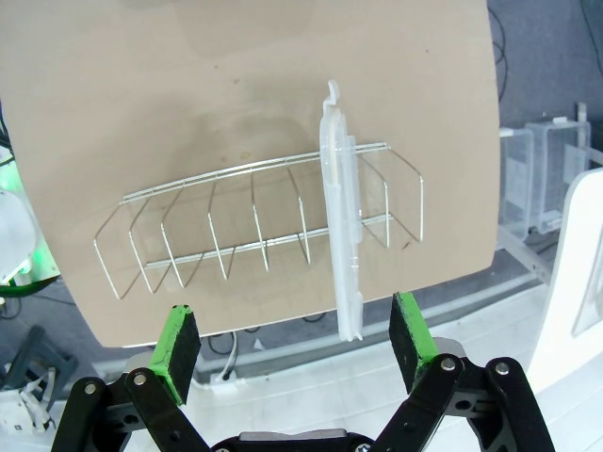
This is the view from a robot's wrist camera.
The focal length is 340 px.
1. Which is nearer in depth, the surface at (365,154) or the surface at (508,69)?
surface at (365,154)
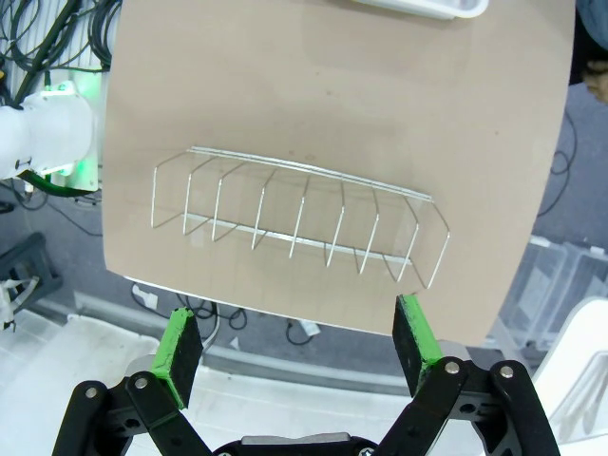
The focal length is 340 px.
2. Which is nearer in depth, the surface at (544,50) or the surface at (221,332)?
surface at (544,50)
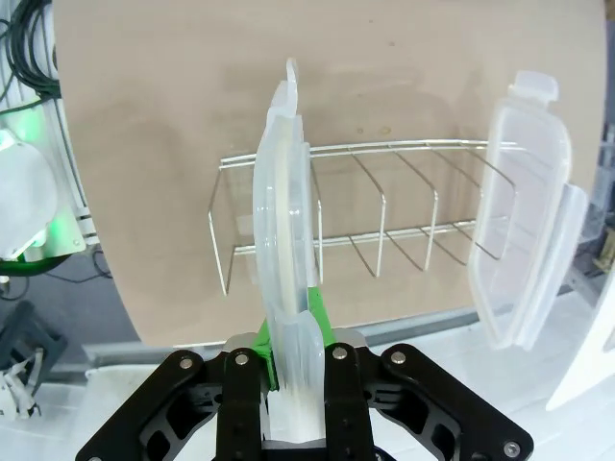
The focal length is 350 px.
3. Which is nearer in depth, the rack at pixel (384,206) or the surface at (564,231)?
surface at (564,231)
